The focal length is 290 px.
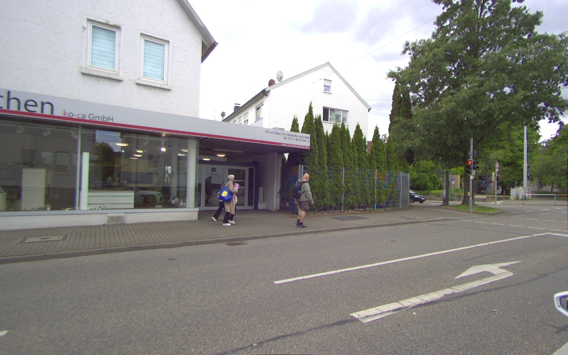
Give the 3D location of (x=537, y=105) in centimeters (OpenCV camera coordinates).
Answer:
(1663, -469, 1926)

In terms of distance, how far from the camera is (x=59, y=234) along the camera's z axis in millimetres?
7198

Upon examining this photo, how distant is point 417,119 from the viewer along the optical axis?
59.1 ft

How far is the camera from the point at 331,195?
45.4 ft

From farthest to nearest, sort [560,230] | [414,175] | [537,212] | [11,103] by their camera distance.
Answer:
[414,175] → [537,212] → [560,230] → [11,103]

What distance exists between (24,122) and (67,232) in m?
6.32

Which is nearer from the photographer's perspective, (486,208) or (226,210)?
(226,210)

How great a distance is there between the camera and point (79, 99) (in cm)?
822

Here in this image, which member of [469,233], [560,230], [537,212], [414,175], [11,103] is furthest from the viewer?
[414,175]

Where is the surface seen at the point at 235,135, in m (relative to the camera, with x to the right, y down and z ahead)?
(-1.84, -1.56, 10.65)

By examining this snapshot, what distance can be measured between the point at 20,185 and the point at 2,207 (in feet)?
2.64

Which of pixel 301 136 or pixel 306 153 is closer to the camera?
pixel 301 136

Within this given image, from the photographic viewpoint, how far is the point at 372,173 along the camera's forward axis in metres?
15.5

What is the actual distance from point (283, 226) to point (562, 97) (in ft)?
62.1

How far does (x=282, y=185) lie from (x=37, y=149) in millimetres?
10447

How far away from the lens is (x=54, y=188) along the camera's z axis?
12.3 meters

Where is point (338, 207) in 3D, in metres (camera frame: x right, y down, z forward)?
(2.59, 1.31, 14.33)

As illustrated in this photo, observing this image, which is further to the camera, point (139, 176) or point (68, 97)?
point (139, 176)

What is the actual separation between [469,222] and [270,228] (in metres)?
8.25

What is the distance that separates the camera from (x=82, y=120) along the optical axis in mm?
8200

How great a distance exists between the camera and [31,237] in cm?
684

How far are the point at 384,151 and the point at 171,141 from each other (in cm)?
1143

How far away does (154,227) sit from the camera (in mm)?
8538
